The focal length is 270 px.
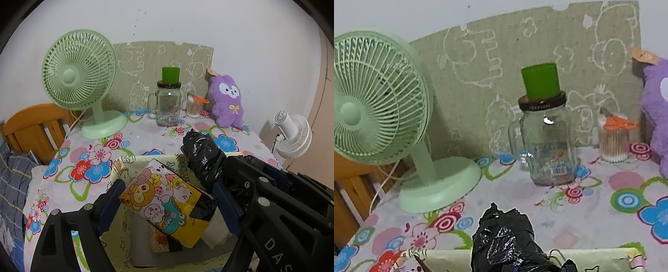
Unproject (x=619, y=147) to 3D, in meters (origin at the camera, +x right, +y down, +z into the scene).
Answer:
(0.202, 0.014, 0.437)

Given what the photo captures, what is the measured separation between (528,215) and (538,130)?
0.123 metres

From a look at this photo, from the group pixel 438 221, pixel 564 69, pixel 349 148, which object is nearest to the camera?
pixel 349 148

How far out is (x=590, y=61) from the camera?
47.4 centimetres

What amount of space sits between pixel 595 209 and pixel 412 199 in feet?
1.030

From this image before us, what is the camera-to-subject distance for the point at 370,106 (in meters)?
0.339

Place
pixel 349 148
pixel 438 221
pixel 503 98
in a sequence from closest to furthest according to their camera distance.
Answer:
1. pixel 349 148
2. pixel 438 221
3. pixel 503 98

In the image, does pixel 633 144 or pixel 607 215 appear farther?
pixel 633 144

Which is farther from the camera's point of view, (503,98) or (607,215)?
(503,98)

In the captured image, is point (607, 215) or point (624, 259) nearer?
point (624, 259)

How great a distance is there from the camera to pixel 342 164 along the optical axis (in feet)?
2.164

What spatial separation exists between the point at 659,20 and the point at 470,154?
475 millimetres

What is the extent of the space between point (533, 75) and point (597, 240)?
23.7cm

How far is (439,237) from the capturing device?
0.374 m

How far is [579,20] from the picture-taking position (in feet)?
1.473

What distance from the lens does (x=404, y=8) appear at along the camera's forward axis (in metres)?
0.504

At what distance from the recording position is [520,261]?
119mm

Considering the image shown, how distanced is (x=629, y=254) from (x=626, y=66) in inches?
15.68

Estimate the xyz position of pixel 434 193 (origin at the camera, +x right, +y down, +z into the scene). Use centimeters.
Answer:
(-11.6, 9.5, 45.9)

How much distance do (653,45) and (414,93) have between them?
1.334ft

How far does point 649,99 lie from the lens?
0.398 meters

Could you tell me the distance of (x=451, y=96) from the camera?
0.562 metres

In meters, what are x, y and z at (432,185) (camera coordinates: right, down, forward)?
(-0.127, 0.086, 0.485)
